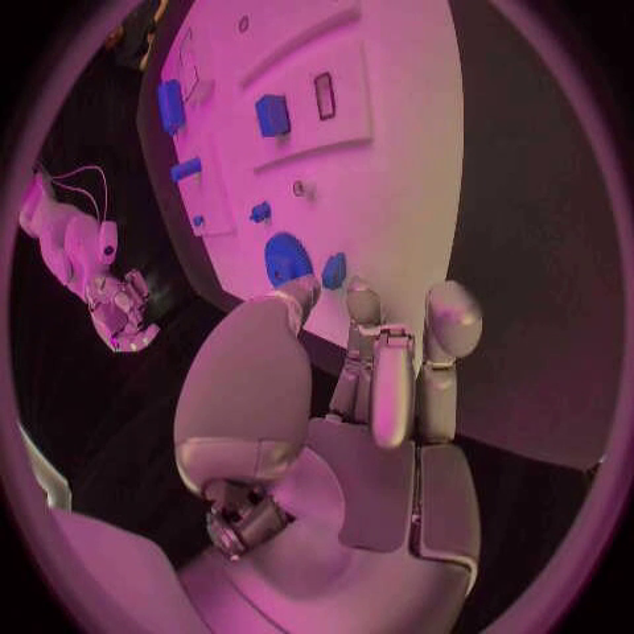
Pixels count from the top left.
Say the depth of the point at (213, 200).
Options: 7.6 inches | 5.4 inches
7.6 inches
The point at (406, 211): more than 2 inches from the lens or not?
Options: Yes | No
Yes
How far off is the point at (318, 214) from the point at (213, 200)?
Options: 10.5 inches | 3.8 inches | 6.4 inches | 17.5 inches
6.4 inches
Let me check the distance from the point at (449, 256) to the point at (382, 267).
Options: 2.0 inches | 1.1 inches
2.0 inches
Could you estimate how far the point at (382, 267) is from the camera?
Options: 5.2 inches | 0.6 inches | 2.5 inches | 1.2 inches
5.2 inches
